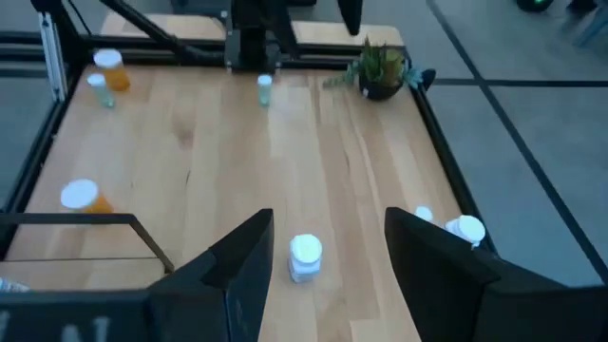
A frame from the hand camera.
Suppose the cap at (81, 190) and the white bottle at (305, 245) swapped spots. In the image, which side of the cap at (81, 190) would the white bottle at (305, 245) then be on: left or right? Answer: left
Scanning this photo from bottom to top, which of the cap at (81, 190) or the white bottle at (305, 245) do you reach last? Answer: the cap
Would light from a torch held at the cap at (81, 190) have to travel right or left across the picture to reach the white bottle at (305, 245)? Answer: right
